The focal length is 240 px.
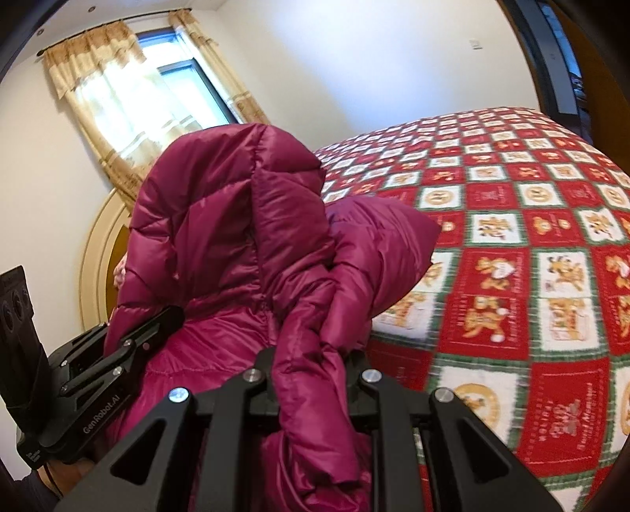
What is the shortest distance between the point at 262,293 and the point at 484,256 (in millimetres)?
259

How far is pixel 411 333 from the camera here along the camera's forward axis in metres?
0.218

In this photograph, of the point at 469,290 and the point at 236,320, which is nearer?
the point at 236,320

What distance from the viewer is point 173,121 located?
1227 mm

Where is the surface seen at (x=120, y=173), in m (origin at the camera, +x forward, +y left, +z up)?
(1.005, 1.082, 0.551)

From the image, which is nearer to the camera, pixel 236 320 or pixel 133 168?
pixel 236 320

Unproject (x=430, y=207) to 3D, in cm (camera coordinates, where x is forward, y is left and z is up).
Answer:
(36.0, -20.6, 10.3)

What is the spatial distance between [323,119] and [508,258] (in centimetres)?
231.3

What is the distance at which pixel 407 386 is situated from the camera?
18.0 centimetres

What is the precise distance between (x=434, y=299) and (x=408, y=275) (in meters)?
0.141

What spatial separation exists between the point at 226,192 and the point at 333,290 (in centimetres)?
8.4

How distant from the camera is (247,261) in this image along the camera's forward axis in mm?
137

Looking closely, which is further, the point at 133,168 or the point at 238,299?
the point at 133,168

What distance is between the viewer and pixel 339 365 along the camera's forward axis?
82mm

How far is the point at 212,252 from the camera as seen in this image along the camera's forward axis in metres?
0.135

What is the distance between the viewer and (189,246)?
13.9cm

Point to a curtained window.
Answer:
(158, 102)

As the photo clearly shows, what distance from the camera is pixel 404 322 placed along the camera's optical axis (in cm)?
23.4
